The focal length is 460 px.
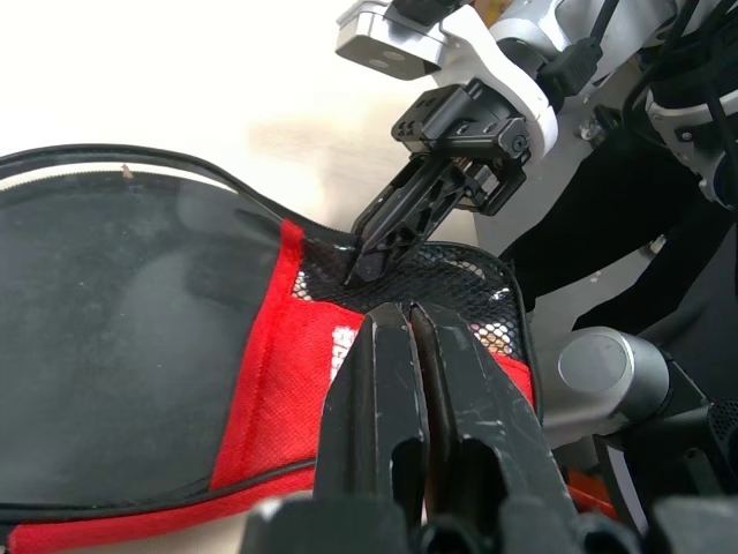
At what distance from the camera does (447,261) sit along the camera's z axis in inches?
9.82

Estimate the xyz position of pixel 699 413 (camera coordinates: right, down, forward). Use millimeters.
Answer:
(215, 87, 291)

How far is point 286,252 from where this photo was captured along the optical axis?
0.230 m

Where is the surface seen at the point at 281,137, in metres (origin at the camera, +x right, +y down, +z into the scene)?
(-0.061, -0.100, 0.320)

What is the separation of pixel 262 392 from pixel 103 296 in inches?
3.23

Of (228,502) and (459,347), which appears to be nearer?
(459,347)

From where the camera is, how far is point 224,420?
18.1 centimetres

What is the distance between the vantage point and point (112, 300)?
0.197m

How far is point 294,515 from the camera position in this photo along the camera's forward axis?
5.0 centimetres

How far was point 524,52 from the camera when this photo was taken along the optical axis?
8.16 inches

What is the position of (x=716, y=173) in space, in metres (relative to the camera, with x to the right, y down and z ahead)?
(0.204, -0.062, 0.263)

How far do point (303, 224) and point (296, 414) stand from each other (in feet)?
0.303

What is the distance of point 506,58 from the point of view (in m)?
0.189

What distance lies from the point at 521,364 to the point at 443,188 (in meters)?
0.096

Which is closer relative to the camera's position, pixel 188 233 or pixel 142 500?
pixel 142 500

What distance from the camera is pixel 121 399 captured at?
0.177m

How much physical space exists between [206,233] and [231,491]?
12.0 centimetres

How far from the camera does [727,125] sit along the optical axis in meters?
0.240

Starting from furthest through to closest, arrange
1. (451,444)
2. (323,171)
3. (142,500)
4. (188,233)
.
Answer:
(323,171) → (188,233) → (142,500) → (451,444)

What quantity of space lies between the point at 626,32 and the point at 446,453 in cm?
23.3

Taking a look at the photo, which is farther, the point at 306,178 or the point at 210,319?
the point at 306,178

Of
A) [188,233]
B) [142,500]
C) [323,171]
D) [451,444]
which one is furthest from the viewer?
[323,171]

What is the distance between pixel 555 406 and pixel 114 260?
328 millimetres
